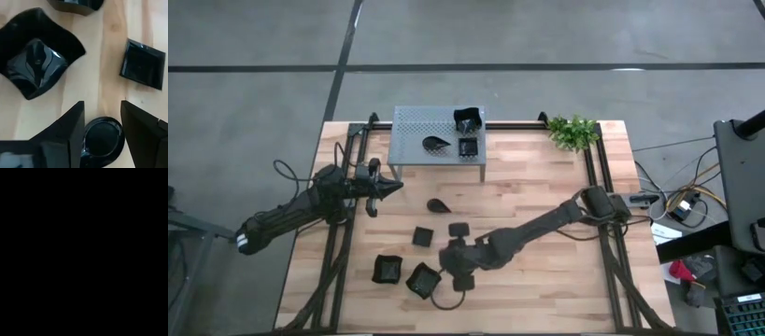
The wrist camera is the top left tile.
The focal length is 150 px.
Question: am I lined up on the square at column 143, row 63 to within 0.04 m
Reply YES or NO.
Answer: NO

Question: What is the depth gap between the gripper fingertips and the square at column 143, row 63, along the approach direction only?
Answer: About 0.114 m

